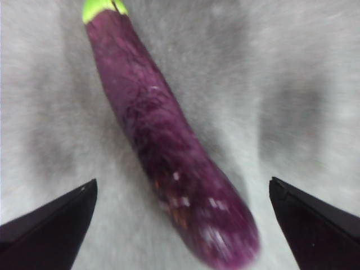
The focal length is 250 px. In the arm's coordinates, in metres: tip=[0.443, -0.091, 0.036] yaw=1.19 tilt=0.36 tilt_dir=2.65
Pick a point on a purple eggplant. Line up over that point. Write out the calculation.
Purple eggplant: at (168, 140)
Where the gripper would land: (184, 186)
Error right in the picture ≈ -0.008 m
Error up in the picture ≈ 0.025 m
Picture right, in the arm's axes = (cos(yaw), sin(yaw)) = (cos(1.19), sin(1.19)) = (0.372, 0.928)
Picture up, in the arm's axes = (-sin(yaw), cos(yaw)) = (-0.928, 0.372)
Move = error right × picture right + error up × picture up = -0.008 × (0.372, 0.928) + 0.025 × (-0.928, 0.372) = (-0.026, 0.002) m
New position = tip + move = (0.443, -0.091) + (-0.026, 0.002) = (0.417, -0.089) m
Length of the move = √((-0.026)² + 0.002²) = 0.026 m
Lined up to begin with (within 0.02 m)? 0.026 ≥ 0.02, so no
